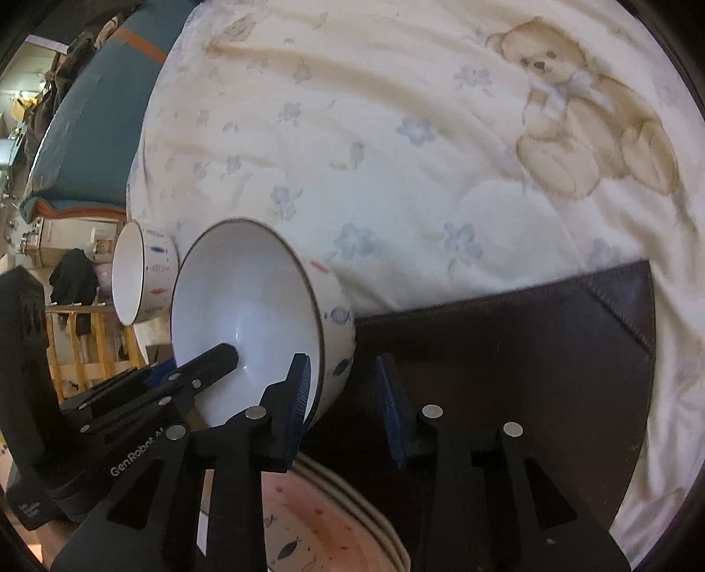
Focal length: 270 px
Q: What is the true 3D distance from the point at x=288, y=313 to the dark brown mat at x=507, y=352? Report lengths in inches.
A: 4.7 inches
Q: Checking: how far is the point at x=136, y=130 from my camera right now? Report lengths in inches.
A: 13.0 inches
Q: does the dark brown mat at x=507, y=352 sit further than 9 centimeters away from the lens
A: Yes
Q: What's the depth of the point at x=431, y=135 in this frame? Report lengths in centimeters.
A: 12.6 centimeters
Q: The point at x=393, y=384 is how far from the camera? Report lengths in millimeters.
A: 97 millimeters
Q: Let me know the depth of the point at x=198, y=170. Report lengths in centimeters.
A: 23.2 centimeters
